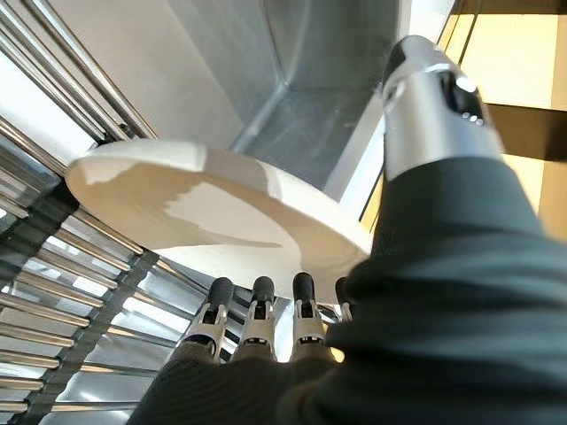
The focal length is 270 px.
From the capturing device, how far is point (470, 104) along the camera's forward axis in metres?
0.07

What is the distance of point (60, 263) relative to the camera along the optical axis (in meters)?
0.19

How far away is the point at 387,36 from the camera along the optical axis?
42.9 centimetres

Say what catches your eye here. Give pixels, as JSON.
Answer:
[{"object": "white plate", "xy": [221, 213]}]

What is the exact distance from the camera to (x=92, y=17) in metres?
0.30

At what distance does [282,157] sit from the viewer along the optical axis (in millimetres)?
435

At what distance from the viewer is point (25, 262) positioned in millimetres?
172

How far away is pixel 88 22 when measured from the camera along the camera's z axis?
29.9 cm
